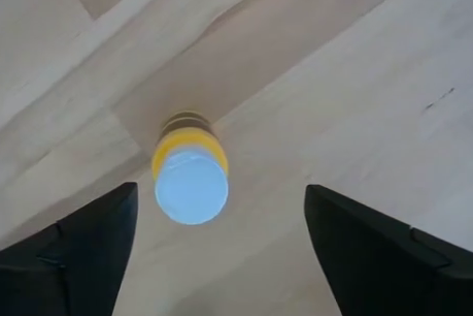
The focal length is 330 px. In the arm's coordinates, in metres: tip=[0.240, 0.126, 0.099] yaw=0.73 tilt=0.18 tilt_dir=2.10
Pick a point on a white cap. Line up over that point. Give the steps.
White cap: pixel (191, 180)
Going straight down, the gripper lands at: (215, 185)
Gap right in the picture: about -0.009 m
Gap up in the picture: about 0.002 m
Picture right, in the arm's axes = (cos(yaw), sin(yaw)) = (cos(0.73), sin(0.73)) = (0.745, 0.667)
Picture up, in the arm's axes = (-sin(yaw), cos(yaw)) = (-0.667, 0.745)
Move = gap right * picture right + gap up * picture up = -0.009 * (0.745, 0.667) + 0.002 * (-0.667, 0.745) = (-0.008, -0.005) m
Goal = tip + move = (0.240, 0.126) + (-0.008, -0.005) = (0.232, 0.121) m
Length of the move = sqrt((-0.008)^2 + (-0.005)^2) = 0.009 m
Lined up already (within 0.02 m)? 0.009 < 0.02, so yes
